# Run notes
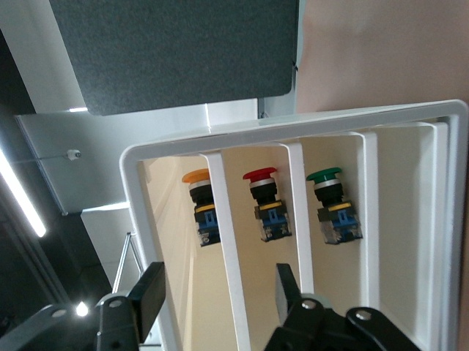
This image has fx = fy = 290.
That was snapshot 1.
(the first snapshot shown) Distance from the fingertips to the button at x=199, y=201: 136 millimeters.
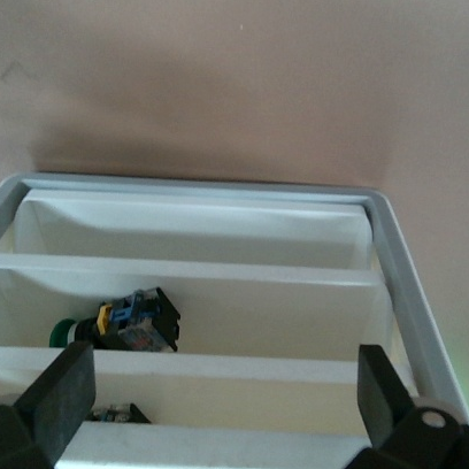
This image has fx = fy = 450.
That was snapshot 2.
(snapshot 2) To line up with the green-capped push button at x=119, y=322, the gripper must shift left.
